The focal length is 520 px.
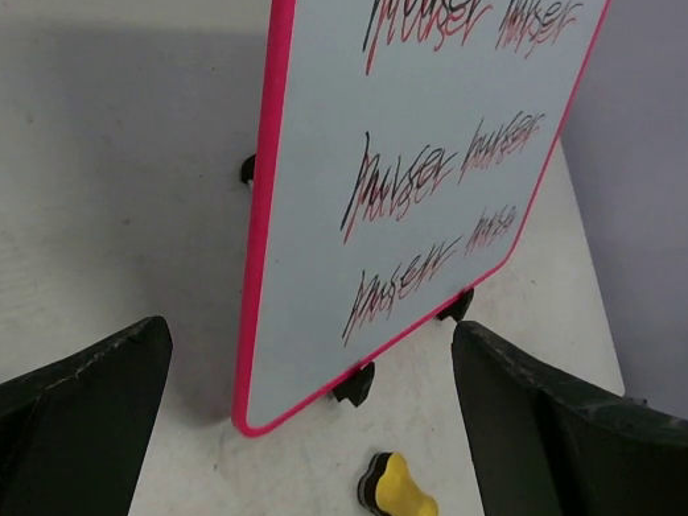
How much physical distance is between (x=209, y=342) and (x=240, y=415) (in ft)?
0.18

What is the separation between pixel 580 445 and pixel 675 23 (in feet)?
2.62

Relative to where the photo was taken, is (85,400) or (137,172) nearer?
(85,400)

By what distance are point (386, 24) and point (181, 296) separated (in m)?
0.17

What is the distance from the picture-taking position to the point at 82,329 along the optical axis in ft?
0.78

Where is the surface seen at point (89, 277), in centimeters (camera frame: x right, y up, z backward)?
(-12.2, -1.0, -24.4)

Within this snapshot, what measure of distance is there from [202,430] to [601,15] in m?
0.41

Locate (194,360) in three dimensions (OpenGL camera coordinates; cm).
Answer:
(-8.1, -5.6, -27.7)

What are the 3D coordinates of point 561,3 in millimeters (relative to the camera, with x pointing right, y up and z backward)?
(137, 160, -333)

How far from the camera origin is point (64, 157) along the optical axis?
0.803 ft

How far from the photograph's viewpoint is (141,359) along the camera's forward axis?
127mm

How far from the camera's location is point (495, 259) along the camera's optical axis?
1.541 ft

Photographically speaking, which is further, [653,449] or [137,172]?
[137,172]

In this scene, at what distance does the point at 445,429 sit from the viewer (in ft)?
1.42

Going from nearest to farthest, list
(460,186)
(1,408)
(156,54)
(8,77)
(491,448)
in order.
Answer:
(1,408) < (491,448) < (8,77) < (156,54) < (460,186)

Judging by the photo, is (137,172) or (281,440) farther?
(281,440)

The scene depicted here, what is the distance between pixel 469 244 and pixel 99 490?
33.3 centimetres

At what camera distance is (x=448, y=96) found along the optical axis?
270mm

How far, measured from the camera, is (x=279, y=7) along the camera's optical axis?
0.533 ft

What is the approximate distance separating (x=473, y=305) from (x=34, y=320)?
38.1 centimetres

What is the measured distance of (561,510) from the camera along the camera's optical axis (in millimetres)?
79

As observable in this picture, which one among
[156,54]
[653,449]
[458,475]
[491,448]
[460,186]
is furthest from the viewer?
[458,475]

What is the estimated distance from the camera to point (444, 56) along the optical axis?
0.816 feet
